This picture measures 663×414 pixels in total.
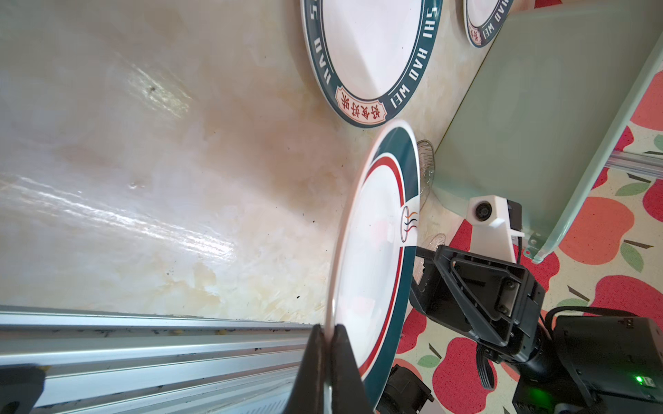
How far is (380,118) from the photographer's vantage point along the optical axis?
247mm

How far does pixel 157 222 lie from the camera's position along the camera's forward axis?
6.09 inches

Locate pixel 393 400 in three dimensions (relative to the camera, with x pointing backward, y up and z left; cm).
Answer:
(-42.6, -34.1, -12.4)

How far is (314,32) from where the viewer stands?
164mm

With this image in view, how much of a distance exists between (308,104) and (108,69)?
0.127m

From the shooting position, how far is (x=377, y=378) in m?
0.186

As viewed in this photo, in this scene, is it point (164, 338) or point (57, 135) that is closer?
point (57, 135)

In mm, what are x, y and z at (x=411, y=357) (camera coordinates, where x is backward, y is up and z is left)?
(-739, -462, -273)

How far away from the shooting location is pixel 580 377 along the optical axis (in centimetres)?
19.9

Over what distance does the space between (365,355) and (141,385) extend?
19.0 centimetres

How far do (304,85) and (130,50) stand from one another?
4.38 inches

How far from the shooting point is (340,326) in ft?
0.295

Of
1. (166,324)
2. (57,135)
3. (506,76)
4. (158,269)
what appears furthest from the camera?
(506,76)

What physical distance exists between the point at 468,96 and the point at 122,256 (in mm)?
505

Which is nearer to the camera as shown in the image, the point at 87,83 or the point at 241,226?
the point at 87,83

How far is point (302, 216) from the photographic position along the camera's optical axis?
0.804 feet

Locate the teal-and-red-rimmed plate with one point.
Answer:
(370, 268)

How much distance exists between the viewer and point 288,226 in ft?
0.777
